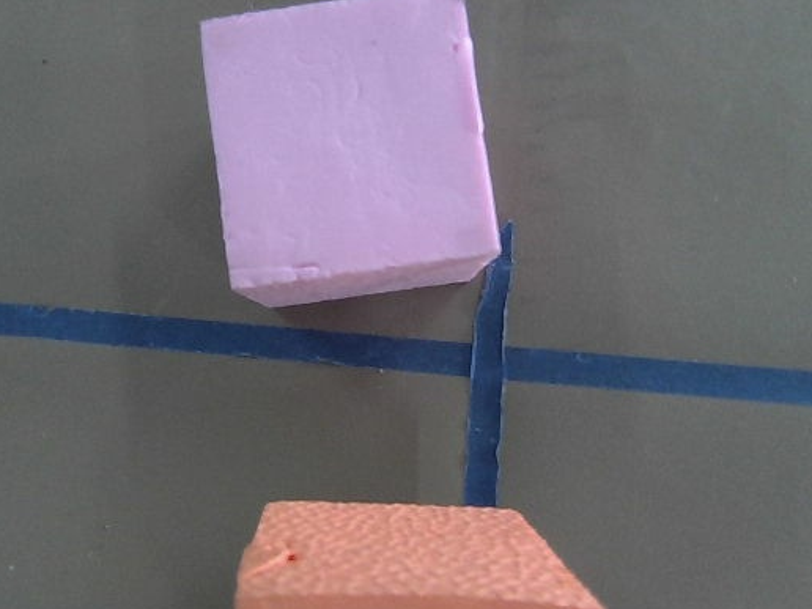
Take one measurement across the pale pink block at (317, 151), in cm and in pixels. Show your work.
Physical span ~ 5.9 cm
Endpoints: (217, 166), (482, 128)
Span in the image = sqrt((482 - 217)**2 + (166 - 128)**2) = 268 px
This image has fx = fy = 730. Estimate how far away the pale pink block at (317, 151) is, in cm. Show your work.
Distance = focal length * physical span / span in the image = 730 * 5.9 / 268 = 16.1 cm
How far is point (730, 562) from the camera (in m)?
0.206
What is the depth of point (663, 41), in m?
0.222
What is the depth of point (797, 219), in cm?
21.5
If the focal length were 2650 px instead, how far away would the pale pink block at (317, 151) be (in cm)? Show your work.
Distance = focal length * physical span / span in the image = 2650 * 5.9 / 268 = 58.3 cm
